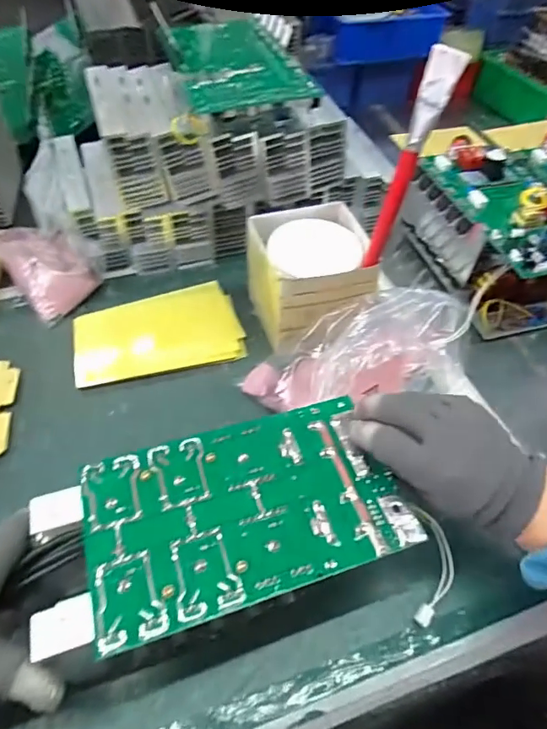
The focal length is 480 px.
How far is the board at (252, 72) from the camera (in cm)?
50.8
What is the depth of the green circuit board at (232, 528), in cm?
32.2
